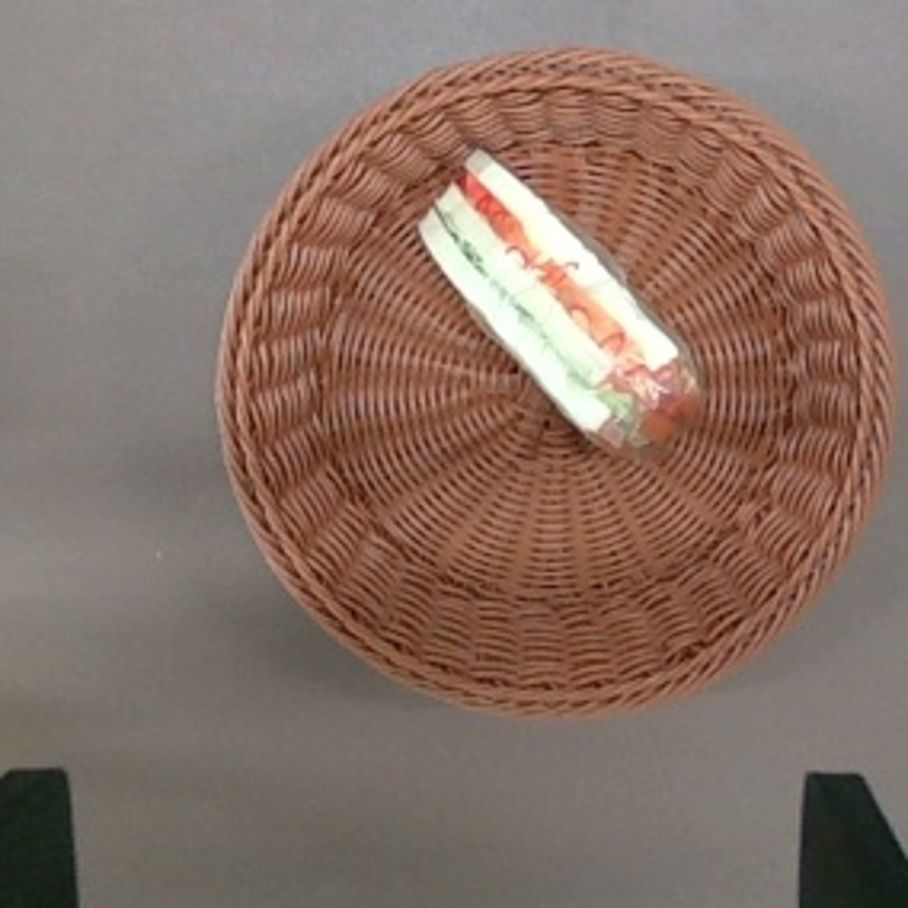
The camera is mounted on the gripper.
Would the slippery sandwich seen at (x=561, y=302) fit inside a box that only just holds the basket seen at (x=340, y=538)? yes
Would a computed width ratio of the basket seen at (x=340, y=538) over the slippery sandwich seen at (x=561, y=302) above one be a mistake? no
